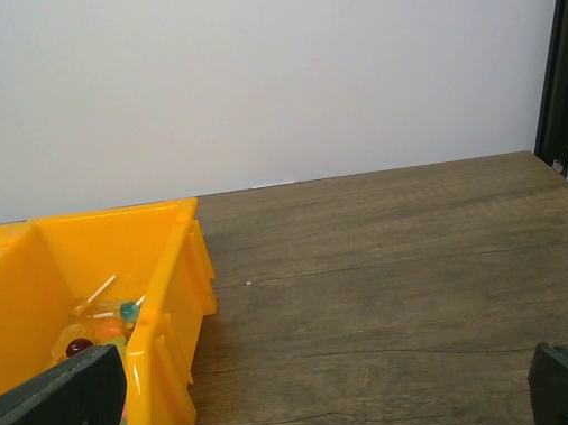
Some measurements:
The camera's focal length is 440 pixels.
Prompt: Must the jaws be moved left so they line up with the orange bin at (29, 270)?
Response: Yes

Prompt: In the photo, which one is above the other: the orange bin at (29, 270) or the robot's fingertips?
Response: The orange bin at (29, 270)

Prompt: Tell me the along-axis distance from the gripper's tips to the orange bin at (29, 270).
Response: 16.8 cm

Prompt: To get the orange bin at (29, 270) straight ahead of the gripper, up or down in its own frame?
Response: Down

